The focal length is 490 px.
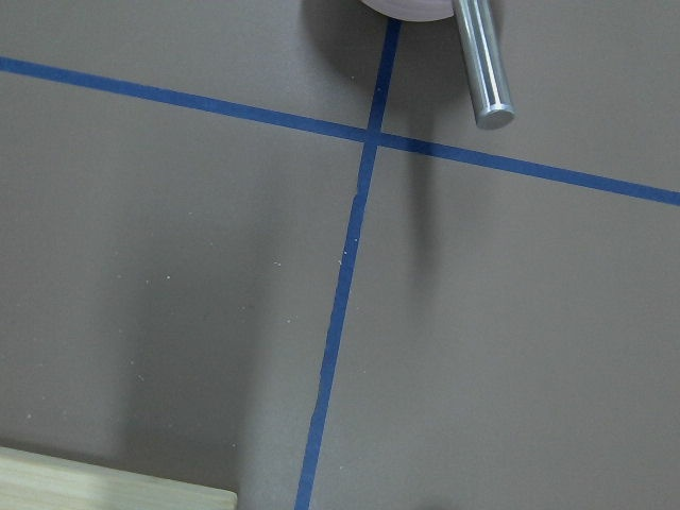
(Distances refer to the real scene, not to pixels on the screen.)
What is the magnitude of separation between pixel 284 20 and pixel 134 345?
26.2cm

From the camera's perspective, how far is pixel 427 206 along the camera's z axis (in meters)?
0.365

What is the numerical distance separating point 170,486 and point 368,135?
0.935 ft

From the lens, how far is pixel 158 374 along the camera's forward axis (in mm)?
350

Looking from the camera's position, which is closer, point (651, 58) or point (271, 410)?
point (271, 410)

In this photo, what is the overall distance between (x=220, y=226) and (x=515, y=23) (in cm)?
27.2

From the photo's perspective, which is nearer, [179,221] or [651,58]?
[179,221]

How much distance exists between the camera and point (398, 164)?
36.6cm

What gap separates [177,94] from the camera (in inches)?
14.18

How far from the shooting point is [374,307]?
36.0 centimetres

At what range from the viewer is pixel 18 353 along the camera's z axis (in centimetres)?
34.6

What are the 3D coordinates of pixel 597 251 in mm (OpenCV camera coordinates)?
(193, -2, 370)

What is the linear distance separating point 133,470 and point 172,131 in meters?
0.244

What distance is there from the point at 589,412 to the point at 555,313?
0.077 m

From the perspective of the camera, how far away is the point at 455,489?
14.01 inches

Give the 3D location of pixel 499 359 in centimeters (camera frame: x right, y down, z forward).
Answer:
(11.7, 7.8, 36.2)

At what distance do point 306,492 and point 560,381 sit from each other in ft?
0.663

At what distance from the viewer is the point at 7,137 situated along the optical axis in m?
0.353

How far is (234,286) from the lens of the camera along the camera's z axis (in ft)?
1.167

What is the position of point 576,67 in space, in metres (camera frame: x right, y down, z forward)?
(0.180, -0.143, 0.376)

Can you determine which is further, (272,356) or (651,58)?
(651,58)
